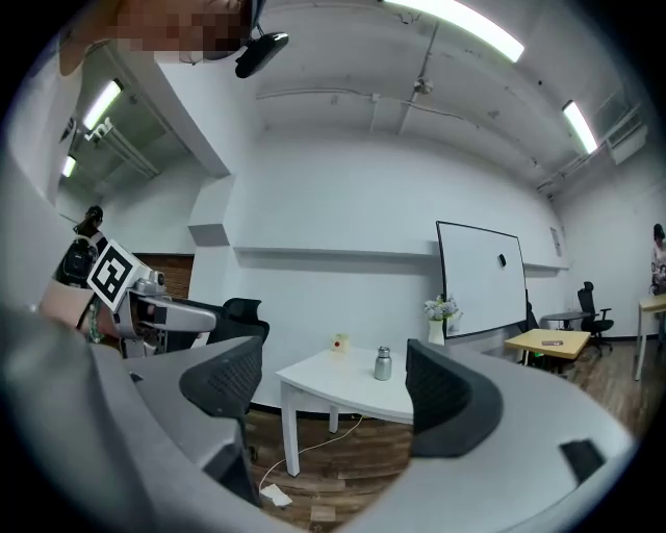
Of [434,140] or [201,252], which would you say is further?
[434,140]

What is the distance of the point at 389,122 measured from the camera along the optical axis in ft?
5.030

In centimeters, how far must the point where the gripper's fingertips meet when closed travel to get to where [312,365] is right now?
80.2

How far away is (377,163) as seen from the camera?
1.486m

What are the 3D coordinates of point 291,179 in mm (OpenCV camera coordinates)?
(-407, -822, 1404)

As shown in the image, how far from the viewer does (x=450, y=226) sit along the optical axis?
1.150 m

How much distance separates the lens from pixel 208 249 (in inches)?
47.55

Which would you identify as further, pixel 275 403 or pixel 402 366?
pixel 275 403

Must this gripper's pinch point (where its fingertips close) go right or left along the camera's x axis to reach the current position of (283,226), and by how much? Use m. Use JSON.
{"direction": "left", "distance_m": 0.418}

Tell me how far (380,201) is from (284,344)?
60.11 inches

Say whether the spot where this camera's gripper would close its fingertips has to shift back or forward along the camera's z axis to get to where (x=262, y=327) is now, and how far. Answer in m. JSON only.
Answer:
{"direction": "forward", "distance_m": 0.845}

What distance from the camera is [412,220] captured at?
1.331m

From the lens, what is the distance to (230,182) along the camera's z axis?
119.1cm

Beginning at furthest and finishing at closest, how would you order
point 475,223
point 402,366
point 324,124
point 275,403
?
point 324,124, point 475,223, point 275,403, point 402,366

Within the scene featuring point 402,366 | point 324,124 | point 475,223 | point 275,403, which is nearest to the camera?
point 402,366

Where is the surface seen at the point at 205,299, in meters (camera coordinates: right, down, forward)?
(-1.091, 0.303, 1.108)

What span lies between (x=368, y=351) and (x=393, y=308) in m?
0.485

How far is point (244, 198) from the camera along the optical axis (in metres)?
1.343

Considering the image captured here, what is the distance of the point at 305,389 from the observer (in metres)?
0.528

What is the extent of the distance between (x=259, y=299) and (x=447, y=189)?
2.264 metres

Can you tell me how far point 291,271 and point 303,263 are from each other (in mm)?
120

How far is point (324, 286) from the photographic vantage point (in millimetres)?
1340

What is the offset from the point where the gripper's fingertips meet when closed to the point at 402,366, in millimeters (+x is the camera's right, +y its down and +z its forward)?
(367, 490, 596)

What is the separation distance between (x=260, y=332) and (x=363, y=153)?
1.945m

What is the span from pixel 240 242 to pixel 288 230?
44.0 cm

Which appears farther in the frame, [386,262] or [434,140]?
[434,140]

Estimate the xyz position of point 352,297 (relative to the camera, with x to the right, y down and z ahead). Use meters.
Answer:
(0.160, 0.288, 1.327)
